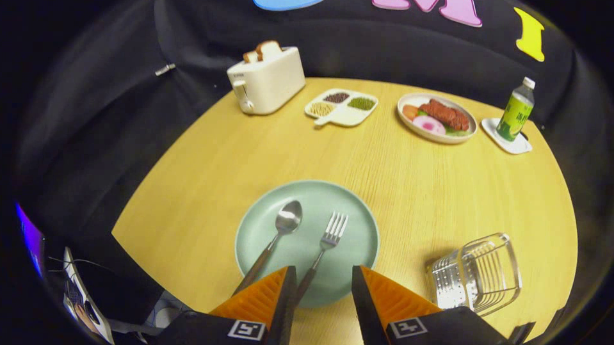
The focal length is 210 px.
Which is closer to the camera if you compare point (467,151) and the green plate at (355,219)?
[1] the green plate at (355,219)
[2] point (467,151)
[1] the green plate at (355,219)
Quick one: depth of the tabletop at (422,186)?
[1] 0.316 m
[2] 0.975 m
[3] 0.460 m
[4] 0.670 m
[1] 0.316 m
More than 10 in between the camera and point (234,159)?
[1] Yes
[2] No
[1] Yes
